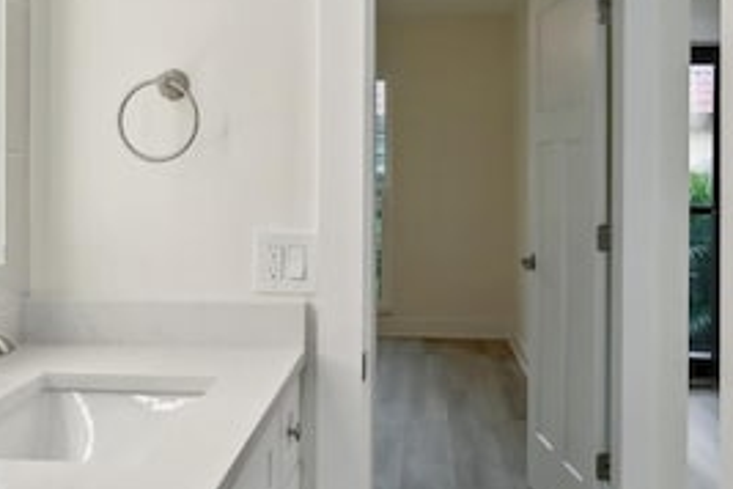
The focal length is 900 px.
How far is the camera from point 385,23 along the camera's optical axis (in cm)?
644

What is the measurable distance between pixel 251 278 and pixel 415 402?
3.32m

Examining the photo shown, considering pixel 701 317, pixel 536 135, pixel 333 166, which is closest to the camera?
pixel 333 166

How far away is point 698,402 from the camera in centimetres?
524

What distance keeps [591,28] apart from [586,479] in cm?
145

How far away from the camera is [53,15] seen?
1.77m

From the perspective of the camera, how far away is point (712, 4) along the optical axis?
551 cm

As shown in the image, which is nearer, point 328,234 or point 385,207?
point 328,234

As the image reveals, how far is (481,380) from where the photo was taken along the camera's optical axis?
552 centimetres

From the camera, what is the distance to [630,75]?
2676mm

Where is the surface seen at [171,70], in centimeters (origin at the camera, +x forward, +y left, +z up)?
(176, 39, 35)

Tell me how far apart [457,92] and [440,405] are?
2499mm

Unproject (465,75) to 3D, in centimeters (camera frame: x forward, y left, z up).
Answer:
(646, -71, 123)

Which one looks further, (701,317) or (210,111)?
(701,317)

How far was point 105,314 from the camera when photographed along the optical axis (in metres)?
1.82

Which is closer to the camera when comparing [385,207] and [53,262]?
[53,262]

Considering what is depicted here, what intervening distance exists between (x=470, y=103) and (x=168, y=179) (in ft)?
16.2

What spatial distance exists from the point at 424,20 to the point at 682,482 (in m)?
4.30

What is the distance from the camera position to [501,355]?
6.20 m

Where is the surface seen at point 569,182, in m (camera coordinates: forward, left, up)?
(3.18, -0.71, 0.22)

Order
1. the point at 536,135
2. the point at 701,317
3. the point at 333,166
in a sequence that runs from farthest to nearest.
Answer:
the point at 701,317 > the point at 536,135 > the point at 333,166

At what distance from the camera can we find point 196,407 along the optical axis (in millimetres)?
1394

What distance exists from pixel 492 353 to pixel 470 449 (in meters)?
2.13
